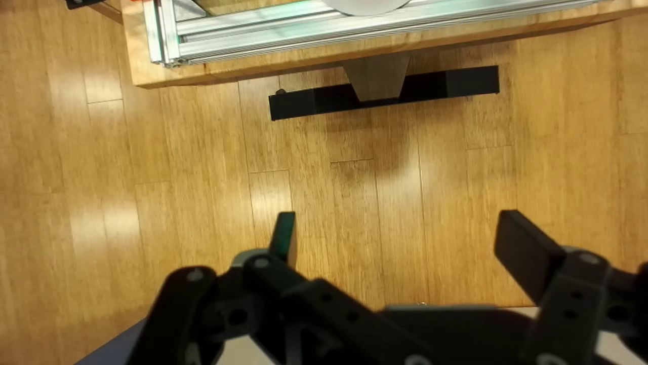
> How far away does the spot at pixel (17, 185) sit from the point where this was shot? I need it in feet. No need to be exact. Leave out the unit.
5
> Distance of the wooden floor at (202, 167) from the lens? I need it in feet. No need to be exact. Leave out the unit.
4
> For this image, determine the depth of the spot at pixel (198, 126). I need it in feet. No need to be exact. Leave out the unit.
4
